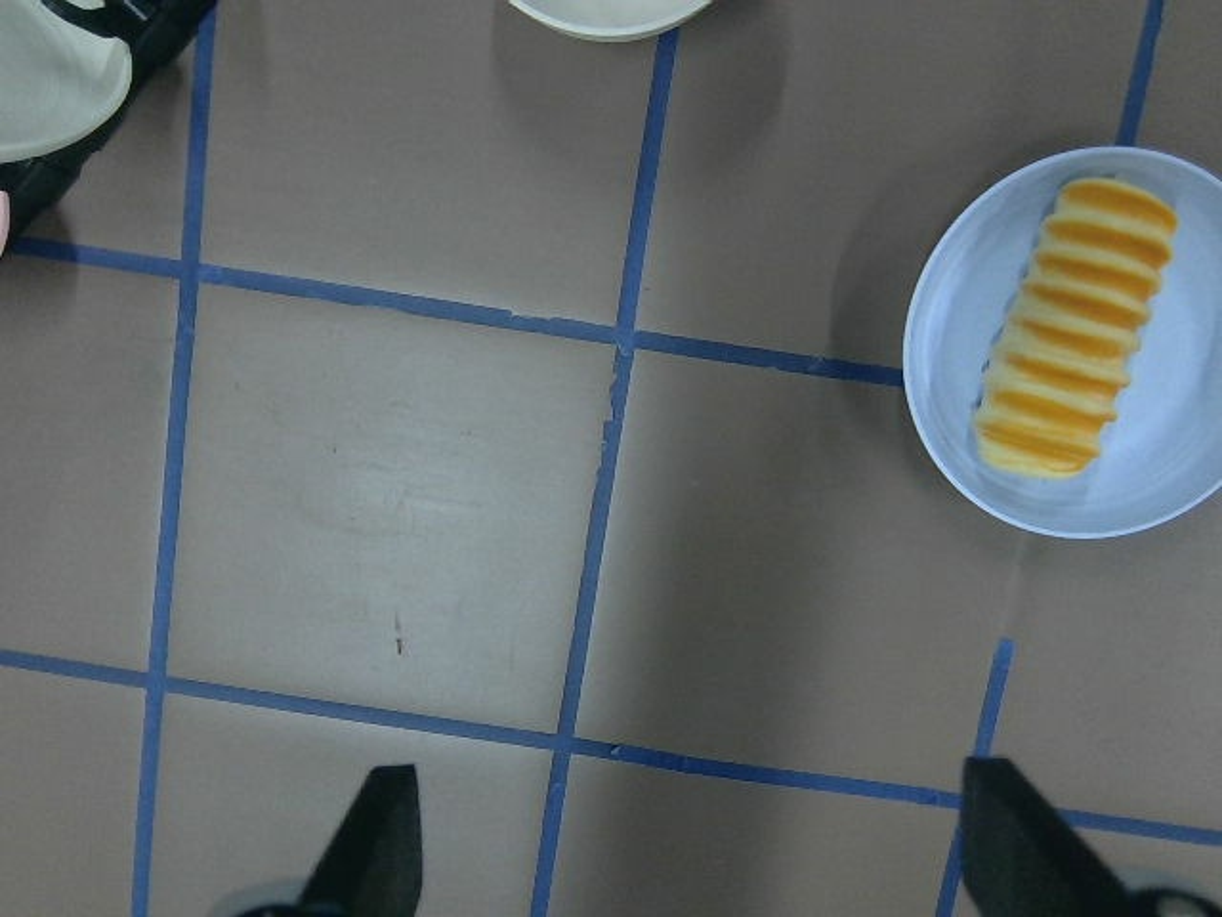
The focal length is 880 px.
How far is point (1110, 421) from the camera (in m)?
0.447
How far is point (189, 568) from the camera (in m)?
0.509
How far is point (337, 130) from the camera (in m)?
0.470
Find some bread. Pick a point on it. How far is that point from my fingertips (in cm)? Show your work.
Where the fingertips would meet: pixel (684, 779), depth ≈ 16.0 cm
Bread: pixel (1054, 377), depth ≈ 43.7 cm
Forward = object depth − fingertip depth = 43.7 − 16.0 = 27.7 cm
Right of the fingertips ≈ 20.4 cm
Down from the fingertips ≈ -9.8 cm
Straight-line distance = √(forward² + right² + down²) = √(27.7² + 20.4² + (-9.8)²) = 35.8 cm
